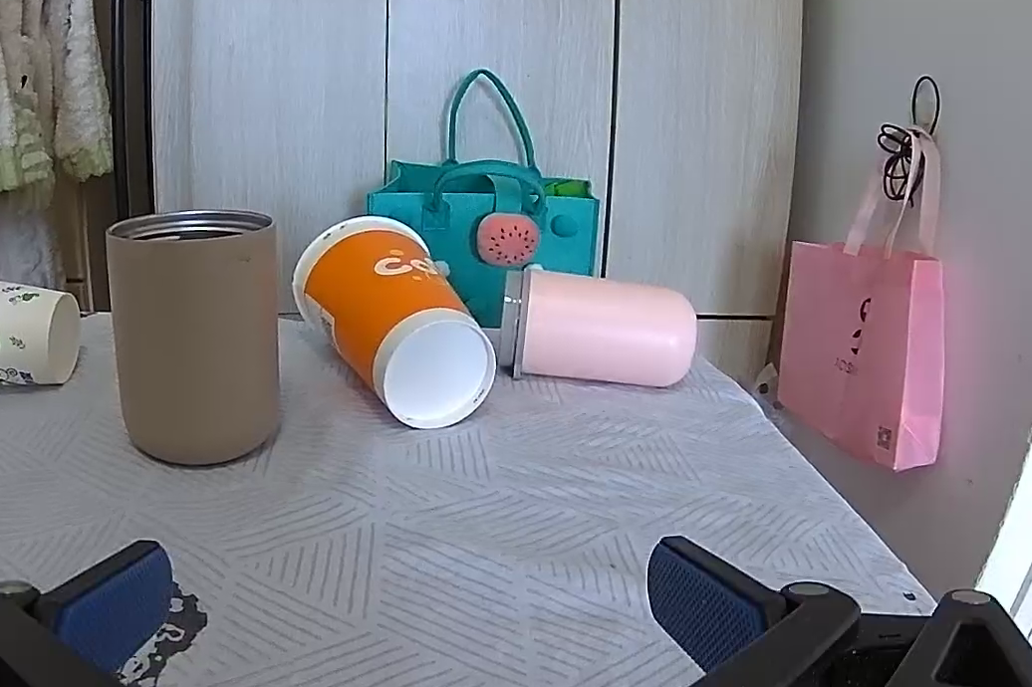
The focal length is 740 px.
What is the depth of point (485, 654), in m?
0.213
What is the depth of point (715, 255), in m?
1.157
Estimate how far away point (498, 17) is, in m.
0.994
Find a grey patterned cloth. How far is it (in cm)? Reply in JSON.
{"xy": [447, 512], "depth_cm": 29.0}
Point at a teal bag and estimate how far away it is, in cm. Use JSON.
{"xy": [482, 223], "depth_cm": 88.2}
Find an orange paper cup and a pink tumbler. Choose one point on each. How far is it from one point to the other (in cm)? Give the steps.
Orange paper cup: pixel (394, 323), depth ~ 34.8 cm
Pink tumbler: pixel (597, 328), depth ~ 40.3 cm
Offset across the image ~ 11.1 cm
Depth offset = 40.3 - 34.8 = 5.5 cm
Distance = sqrt(offset across the image**2 + depth offset**2) = sqrt(11.1**2 + 5.5**2) = 12.4 cm
